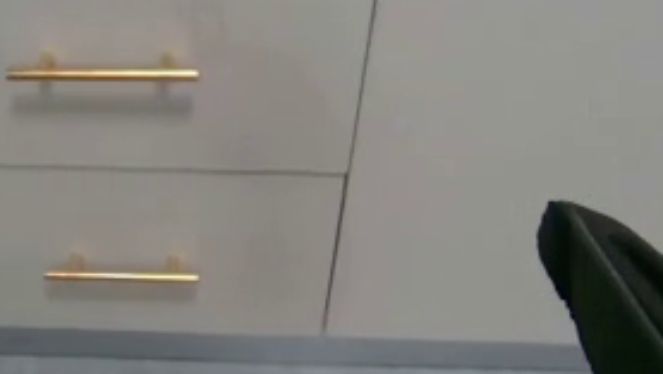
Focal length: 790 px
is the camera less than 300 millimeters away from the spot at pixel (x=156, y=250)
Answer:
No.
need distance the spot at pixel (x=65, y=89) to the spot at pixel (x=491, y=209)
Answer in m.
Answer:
Approx. 0.382 meters.
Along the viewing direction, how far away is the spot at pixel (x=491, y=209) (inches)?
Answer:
Approx. 28.7 inches.
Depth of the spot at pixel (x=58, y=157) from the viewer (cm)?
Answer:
Approx. 64.2 centimeters.
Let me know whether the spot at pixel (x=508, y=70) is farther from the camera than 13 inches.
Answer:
Yes.
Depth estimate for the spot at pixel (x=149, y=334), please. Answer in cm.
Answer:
Approx. 85.3 centimeters.
